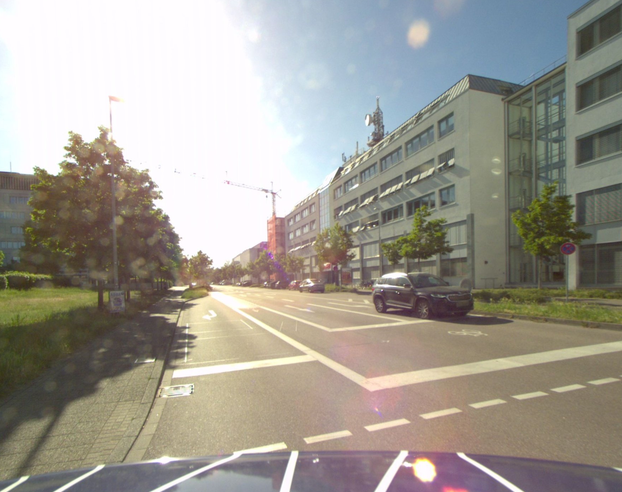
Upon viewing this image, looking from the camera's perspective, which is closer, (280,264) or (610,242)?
(610,242)

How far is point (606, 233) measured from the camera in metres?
21.5

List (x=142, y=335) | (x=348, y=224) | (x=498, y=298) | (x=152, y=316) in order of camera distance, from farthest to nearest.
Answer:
(x=348, y=224) > (x=498, y=298) > (x=152, y=316) > (x=142, y=335)

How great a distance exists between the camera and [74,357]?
672 cm

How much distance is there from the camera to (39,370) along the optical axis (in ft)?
18.1

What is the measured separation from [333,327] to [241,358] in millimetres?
4684

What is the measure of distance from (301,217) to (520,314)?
2610 inches

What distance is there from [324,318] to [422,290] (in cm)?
404

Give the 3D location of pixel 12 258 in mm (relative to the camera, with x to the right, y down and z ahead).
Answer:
(-73112, 3152, 75808)

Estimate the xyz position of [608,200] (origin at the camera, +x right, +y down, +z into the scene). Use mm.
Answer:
(21137, -3034, 24804)

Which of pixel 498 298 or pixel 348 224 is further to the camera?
pixel 348 224

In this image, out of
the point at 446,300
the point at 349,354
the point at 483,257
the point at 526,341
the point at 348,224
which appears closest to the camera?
the point at 349,354

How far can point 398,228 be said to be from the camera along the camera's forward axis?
41.4 metres

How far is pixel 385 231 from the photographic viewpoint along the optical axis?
44095 millimetres

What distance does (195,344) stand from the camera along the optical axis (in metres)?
8.80

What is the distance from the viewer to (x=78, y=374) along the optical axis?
5.56m

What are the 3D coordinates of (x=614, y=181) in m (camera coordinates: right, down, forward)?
(18.43, -3.75, 21.40)

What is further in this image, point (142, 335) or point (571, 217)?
point (571, 217)

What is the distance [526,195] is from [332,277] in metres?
32.6

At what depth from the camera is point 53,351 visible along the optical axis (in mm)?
6637

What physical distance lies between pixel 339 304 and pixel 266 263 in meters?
49.7

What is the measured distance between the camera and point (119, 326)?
11.4 m

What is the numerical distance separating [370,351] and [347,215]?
157 ft
